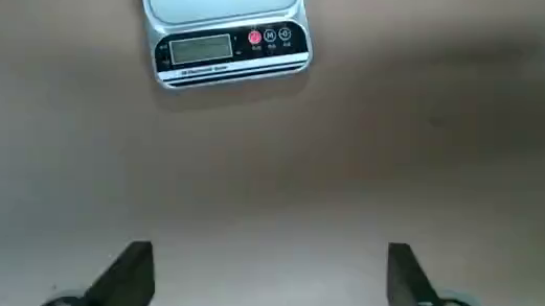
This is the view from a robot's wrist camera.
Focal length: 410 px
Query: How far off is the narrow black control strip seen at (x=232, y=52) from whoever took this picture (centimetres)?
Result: ~37.8 centimetres.
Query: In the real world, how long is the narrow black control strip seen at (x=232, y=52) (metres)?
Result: ~0.139 metres.
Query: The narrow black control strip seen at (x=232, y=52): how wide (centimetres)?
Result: ~3.2 centimetres.
